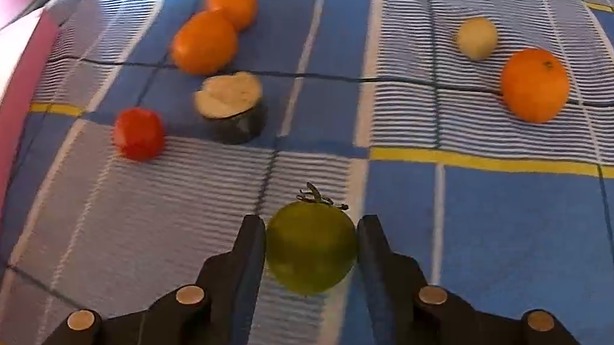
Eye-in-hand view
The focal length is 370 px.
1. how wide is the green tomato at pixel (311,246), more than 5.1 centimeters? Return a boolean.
false
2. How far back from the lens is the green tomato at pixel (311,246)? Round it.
12 centimeters from the camera.
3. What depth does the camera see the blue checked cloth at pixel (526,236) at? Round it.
About 14 centimeters from the camera.
